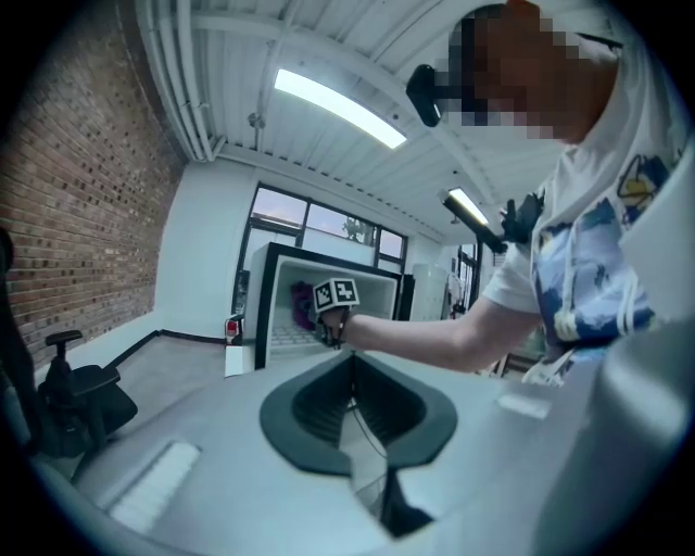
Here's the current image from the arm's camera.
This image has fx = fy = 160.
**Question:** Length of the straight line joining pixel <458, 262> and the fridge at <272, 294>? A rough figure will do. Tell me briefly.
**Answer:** Around 4.7 metres.

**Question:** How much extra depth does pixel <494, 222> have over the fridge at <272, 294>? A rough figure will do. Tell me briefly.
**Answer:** 2.1 metres.

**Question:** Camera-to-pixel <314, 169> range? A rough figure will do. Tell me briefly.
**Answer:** Maybe 2.1 metres.

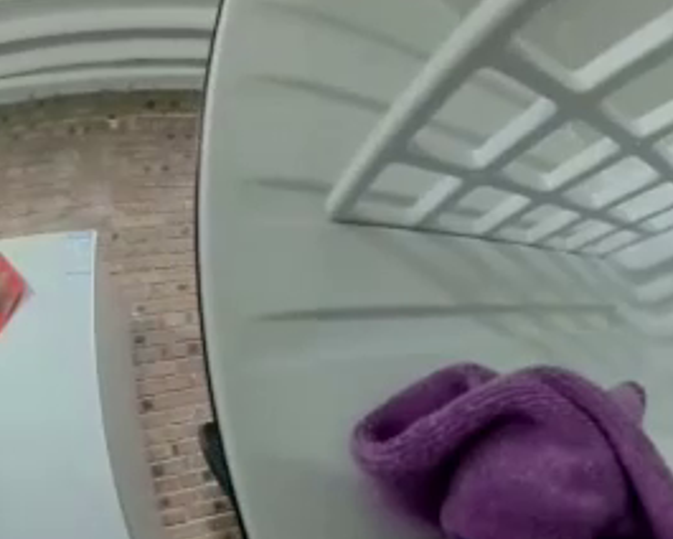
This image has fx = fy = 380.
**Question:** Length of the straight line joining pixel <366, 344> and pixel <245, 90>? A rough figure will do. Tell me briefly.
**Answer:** Around 0.1 metres.

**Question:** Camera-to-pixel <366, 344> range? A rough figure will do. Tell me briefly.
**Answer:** Maybe 0.1 metres.

